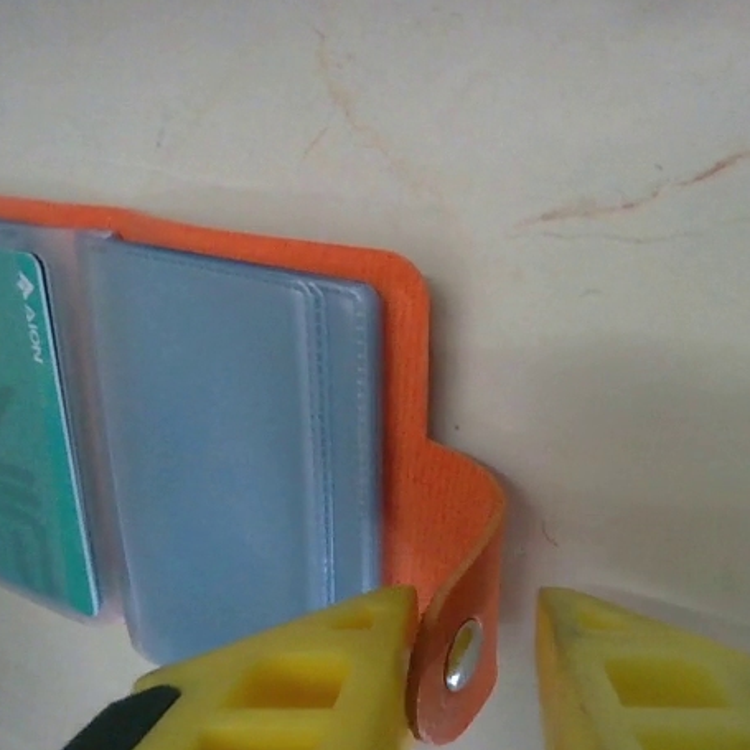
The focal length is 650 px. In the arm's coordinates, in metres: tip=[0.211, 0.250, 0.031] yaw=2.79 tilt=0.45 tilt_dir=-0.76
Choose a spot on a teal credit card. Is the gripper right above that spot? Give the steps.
Teal credit card: at (14, 493)
Going straight down, the gripper lands at: (482, 612)
Offset right in the picture ≈ -0.117 m
Offset up in the picture ≈ -0.007 m (as if seen from straight overhead; perspective puts the point's pixel above the landing spot)
Picture right, in the arm's axes = (cos(yaw), sin(yaw)) = (cos(2.79), sin(2.79)) = (-0.939, 0.344)
Picture up, in the arm's axes = (-sin(yaw), cos(yaw)) = (-0.344, -0.939)
Move = offset right * picture right + offset up * picture up = -0.117 * (-0.939, 0.344) + (-0.007) * (-0.344, -0.939) = (0.112, -0.034) m
Goal = tip + move = (0.211, 0.250) + (0.112, -0.034) = (0.323, 0.216) m
Distance to move = sqrt(0.112^2 + (-0.034)^2) = 0.117 m
Lined up (within 0.02 m)? 0.117 >= 0.02, so no
